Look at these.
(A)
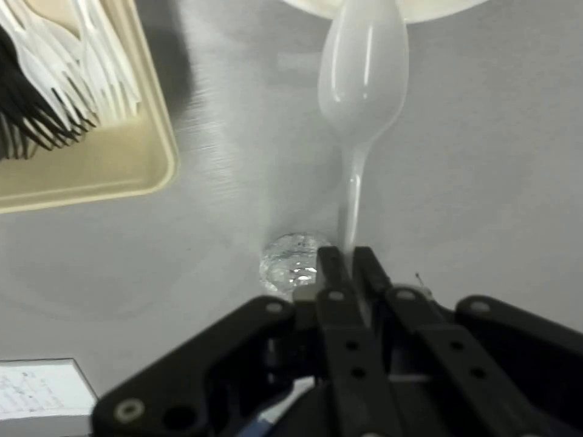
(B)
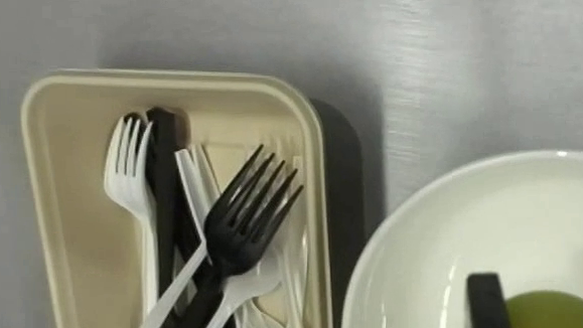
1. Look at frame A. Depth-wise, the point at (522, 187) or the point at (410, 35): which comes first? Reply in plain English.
The point at (410, 35) is nearer.
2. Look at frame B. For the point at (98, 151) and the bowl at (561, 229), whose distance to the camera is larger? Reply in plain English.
The point at (98, 151), by depth.
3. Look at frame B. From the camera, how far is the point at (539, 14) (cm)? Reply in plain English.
I'd say 31.1 centimetres.
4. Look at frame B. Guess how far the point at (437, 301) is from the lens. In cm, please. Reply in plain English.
Around 31.5 centimetres.
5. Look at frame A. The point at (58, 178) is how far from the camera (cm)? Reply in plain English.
Depth: 26.1 centimetres.
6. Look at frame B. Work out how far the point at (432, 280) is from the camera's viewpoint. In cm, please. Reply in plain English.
Looks like 31.7 centimetres.
